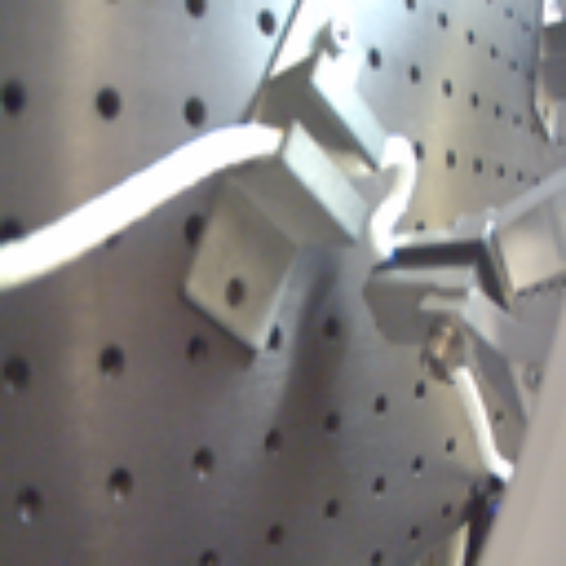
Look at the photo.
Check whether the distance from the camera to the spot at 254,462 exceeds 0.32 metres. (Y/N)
N
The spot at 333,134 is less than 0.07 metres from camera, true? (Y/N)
N
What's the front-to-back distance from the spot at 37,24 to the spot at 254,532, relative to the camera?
~0.043 metres
